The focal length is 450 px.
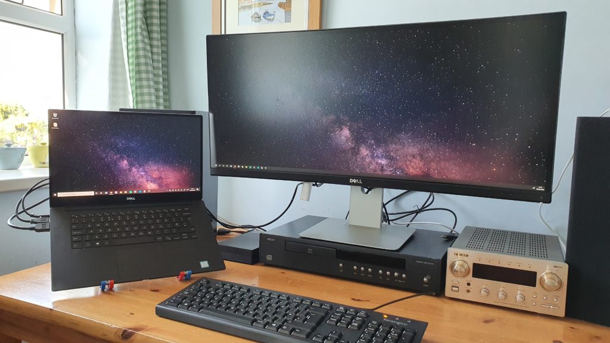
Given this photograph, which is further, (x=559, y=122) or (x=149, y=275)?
(x=559, y=122)

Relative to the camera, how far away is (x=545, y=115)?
2.71 feet

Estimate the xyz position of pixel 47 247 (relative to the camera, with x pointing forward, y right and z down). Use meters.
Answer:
(1.49, -0.85, 0.25)

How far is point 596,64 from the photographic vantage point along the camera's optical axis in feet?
3.49

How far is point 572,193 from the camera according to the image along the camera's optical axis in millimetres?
785

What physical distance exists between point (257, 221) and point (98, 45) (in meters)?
0.92

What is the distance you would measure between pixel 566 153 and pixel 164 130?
38.0 inches

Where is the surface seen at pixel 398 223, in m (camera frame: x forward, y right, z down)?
(1.29, 0.27, 0.15)

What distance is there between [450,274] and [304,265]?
312 mm

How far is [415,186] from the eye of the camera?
37.2 inches

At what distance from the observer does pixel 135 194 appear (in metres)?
1.01

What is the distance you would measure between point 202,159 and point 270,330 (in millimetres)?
585

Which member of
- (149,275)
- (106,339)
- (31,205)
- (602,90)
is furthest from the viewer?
(31,205)

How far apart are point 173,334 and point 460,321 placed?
479 millimetres

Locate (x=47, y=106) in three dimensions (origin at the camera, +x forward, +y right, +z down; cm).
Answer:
(171, -97, -25)

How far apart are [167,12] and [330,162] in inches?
39.4

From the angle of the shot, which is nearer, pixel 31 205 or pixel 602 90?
pixel 602 90

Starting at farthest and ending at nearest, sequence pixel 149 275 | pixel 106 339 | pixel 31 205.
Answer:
1. pixel 31 205
2. pixel 149 275
3. pixel 106 339

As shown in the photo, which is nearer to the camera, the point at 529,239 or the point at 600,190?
the point at 600,190

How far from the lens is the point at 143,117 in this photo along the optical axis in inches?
40.0

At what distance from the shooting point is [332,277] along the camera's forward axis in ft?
3.24

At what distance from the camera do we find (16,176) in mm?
1405

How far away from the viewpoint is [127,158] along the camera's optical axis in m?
1.01
